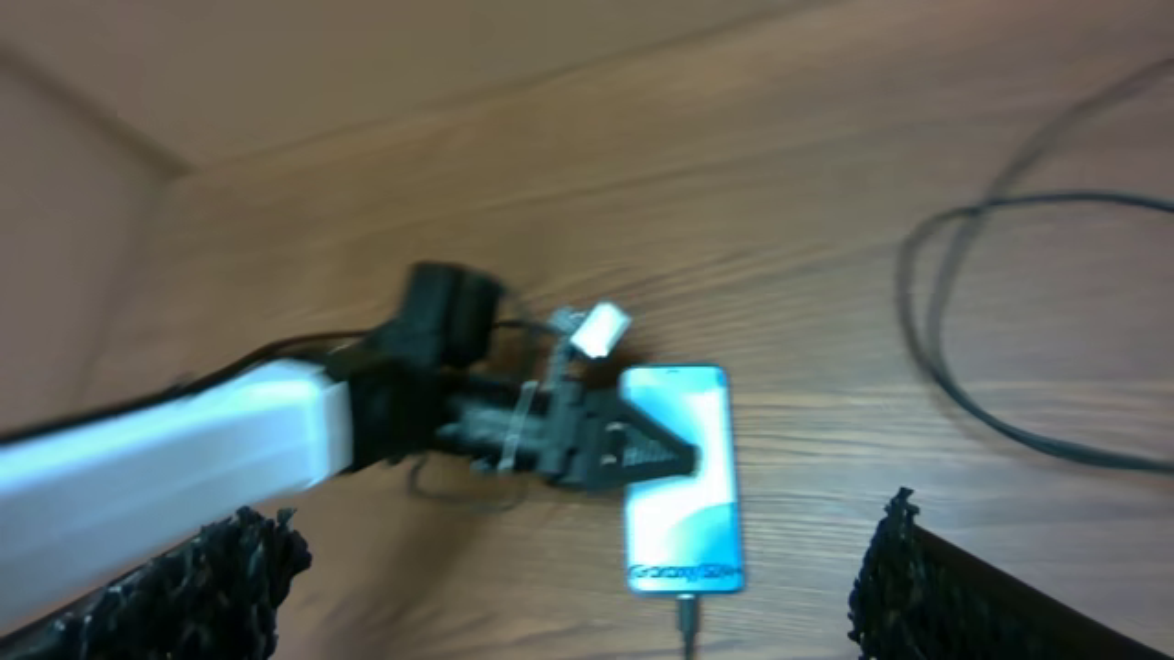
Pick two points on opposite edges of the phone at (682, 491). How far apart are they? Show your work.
Physical span ≈ 15.6 cm
Opposite edges: (678, 366), (686, 593)
Apparent span = √((686 − 678)² + (593 − 366)²) = 227 px
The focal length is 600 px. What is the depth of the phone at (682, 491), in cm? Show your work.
Depth = focal length × physical span ÷ apparent span = 600 × 15.6 ÷ 227 = 41.2 cm
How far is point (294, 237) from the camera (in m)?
0.723
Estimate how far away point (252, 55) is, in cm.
66.9
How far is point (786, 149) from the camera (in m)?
0.505
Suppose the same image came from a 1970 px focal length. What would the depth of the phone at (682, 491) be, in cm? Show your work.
Depth = focal length × physical span ÷ apparent span = 1970 × 15.6 ÷ 227 = 135.4 cm
